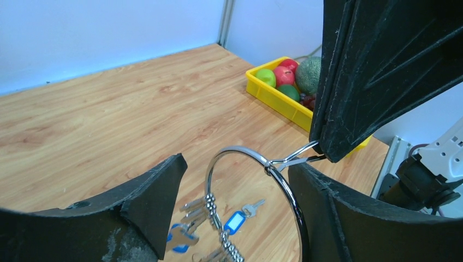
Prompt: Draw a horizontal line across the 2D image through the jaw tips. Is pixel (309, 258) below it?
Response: yes

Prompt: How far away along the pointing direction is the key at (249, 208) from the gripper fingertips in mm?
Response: 82 millimeters

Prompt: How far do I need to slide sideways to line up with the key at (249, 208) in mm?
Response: 27 millimeters right

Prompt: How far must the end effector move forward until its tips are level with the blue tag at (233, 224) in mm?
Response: 51 millimeters

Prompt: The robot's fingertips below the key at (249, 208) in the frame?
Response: no

